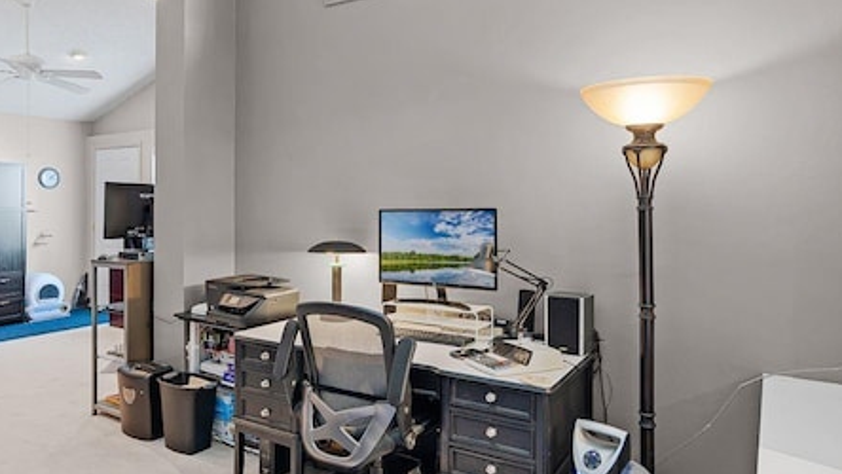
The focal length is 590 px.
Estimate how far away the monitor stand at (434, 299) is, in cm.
293.8
